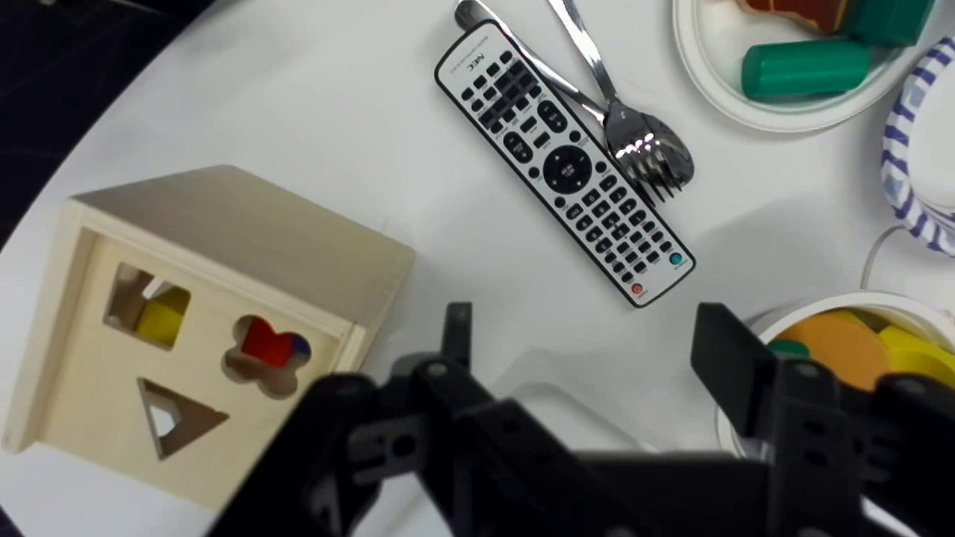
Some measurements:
Would a 7 cm slot accommodate the remote located at 567,168 widthwise?
Yep.
The remote located at 567,168 — real length? Round it.
22 cm.
Give me the depth of the remote located at 567,168. Round it.
35 cm.
